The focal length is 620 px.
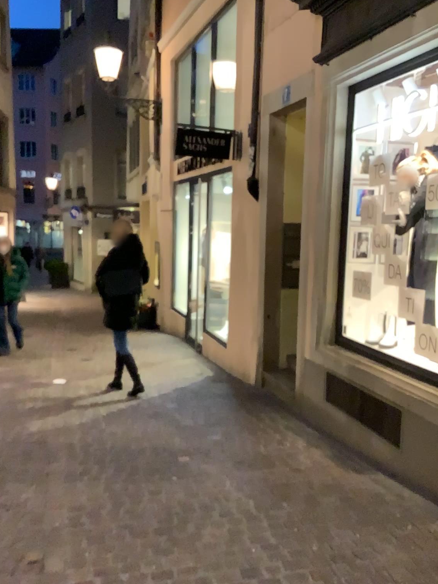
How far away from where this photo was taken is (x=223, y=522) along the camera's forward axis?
314 centimetres

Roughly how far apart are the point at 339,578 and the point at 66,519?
144 centimetres

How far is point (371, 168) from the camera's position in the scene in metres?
4.47

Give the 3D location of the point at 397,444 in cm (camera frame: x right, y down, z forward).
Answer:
(112, 95, 383)

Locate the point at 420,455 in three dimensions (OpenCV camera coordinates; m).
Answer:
(1.17, 0.95, 3.57)

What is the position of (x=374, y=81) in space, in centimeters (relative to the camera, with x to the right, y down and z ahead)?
(108, -146, 435)

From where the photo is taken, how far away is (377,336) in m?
4.70

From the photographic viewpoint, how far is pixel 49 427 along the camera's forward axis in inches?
192

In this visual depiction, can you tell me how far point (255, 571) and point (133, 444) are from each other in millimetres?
1997

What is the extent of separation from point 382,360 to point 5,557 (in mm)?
2759

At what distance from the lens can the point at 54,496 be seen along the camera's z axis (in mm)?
3504

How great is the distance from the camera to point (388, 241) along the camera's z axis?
4479 millimetres

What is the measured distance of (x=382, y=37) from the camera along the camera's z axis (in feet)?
12.8

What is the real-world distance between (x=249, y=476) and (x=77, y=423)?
176 centimetres

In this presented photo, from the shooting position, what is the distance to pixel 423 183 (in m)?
4.09

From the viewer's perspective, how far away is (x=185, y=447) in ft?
14.5
